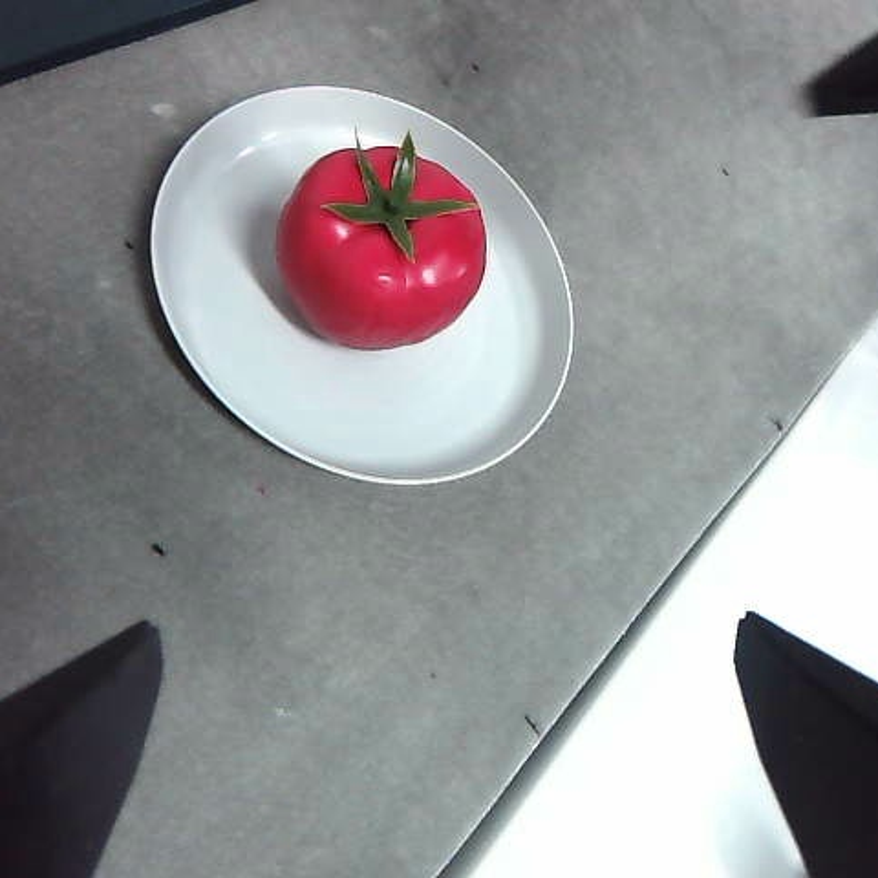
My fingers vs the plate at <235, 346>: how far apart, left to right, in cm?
left 8.6 centimeters

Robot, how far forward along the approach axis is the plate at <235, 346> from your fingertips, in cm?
approx. 21.4 centimeters

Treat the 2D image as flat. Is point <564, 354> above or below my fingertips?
above

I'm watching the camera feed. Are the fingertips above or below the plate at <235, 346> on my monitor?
below

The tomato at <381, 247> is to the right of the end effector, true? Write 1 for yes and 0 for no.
0

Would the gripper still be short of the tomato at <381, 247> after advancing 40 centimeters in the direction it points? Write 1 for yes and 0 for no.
0

